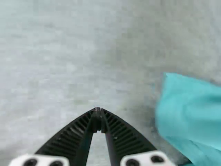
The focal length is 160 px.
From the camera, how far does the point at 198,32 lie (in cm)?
16.6

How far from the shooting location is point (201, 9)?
0.162 meters

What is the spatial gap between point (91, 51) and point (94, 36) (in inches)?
0.65

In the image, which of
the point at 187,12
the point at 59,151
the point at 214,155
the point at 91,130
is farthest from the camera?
the point at 214,155

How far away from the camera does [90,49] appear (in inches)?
6.67

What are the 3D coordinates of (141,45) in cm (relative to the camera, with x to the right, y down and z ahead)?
(3.7, -3.8, 16.9)

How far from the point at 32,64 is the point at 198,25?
0.182 meters

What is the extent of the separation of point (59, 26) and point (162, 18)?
0.108 meters

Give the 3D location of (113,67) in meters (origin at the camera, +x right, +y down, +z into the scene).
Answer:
(0.007, -0.015, 0.172)

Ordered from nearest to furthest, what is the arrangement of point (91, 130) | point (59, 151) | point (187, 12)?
1. point (59, 151)
2. point (91, 130)
3. point (187, 12)

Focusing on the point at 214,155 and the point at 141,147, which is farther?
the point at 214,155

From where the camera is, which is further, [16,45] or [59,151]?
[16,45]

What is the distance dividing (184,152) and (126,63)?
0.418ft

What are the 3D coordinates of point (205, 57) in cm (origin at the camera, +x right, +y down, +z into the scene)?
(10.7, -2.6, 17.0)

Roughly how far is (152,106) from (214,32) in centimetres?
10.1

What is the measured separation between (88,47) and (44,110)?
88 millimetres

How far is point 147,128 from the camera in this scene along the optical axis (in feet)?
0.606

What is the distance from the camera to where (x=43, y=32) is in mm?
168

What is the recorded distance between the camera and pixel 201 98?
174 millimetres

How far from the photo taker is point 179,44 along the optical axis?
16.8 cm

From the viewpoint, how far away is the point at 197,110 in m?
0.176

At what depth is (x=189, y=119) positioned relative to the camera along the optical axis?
0.178 metres

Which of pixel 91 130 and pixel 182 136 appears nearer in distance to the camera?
pixel 91 130
